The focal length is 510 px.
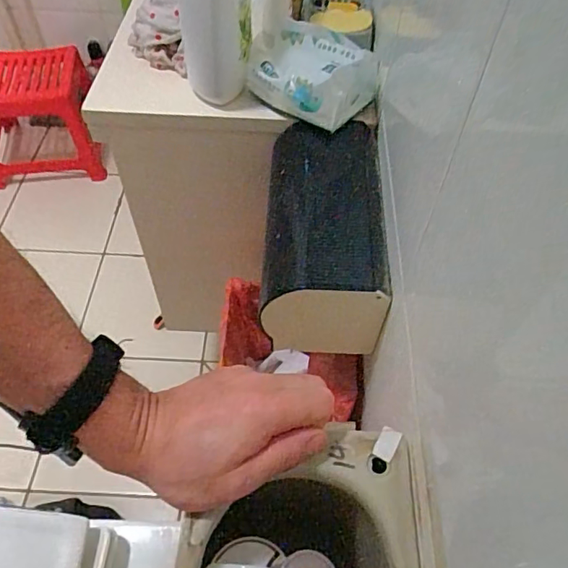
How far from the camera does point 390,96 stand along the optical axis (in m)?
0.562

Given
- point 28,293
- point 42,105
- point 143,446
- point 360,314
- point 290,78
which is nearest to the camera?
point 28,293

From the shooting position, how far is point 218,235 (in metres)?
0.745

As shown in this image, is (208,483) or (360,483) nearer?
(208,483)

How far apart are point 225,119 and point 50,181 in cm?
122.3

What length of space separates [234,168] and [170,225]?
0.530 feet

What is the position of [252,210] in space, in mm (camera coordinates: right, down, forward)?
(-43, -100, 698)

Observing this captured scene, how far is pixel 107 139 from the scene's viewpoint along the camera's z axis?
621mm

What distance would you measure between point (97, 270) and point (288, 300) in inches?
43.87

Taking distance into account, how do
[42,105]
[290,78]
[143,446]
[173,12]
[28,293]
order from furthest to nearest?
1. [42,105]
2. [173,12]
3. [290,78]
4. [143,446]
5. [28,293]

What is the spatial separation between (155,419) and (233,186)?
392mm

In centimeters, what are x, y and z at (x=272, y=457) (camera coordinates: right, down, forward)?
(-0.7, 11.2, 32.8)

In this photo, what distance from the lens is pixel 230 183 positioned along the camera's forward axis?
0.658 m

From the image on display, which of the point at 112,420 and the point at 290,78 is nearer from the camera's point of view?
the point at 112,420

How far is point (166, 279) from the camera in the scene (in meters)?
0.846

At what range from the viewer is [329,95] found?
0.559 meters

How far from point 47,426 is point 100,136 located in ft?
1.368

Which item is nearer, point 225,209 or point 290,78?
point 290,78

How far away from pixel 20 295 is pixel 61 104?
141.2 centimetres

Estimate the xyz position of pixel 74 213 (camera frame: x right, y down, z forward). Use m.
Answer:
(-0.655, -0.221, 1.600)

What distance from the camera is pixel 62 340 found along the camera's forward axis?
0.300m

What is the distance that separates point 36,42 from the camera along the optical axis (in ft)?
5.617

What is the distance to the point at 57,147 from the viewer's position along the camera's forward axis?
1675 mm
